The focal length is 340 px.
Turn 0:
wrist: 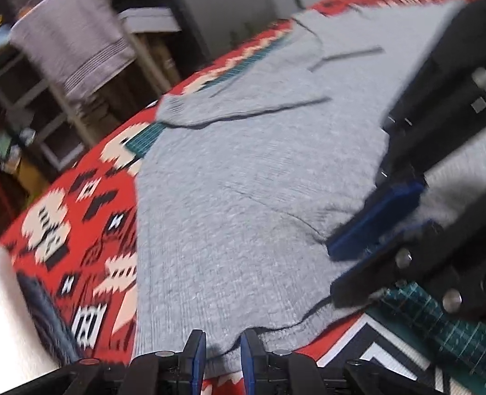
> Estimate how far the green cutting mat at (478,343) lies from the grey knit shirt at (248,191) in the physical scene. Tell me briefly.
About 17.3 cm apart.
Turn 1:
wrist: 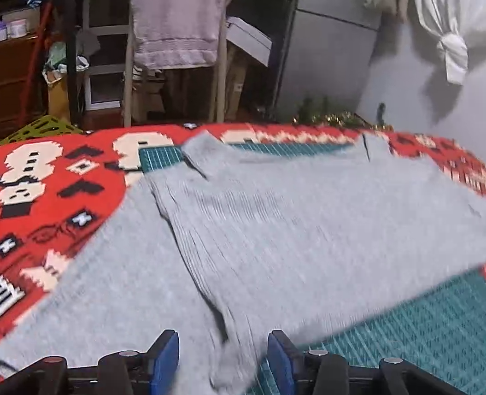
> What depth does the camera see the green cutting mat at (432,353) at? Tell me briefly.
Approximately 20.3 cm.
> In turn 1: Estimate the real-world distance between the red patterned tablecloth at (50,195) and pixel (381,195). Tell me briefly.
Approximately 33.0 cm.
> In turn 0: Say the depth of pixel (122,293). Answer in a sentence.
That's 22.0 cm.
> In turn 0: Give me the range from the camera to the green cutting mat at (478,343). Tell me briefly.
Around 12.3 cm.
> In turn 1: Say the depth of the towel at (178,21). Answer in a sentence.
The camera is 96.1 cm from the towel at (178,21).
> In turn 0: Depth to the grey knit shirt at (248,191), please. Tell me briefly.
Depth: 23.8 cm.
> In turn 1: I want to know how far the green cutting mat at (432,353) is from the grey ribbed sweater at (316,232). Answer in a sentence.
It comes to 13.6 cm.
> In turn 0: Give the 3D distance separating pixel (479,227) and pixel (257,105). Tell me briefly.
Looks like 25.5 cm.
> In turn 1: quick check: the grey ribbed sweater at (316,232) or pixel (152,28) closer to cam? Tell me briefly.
Closer: the grey ribbed sweater at (316,232)
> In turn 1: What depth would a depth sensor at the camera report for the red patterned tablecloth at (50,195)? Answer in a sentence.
I'd estimate 28.3 cm.
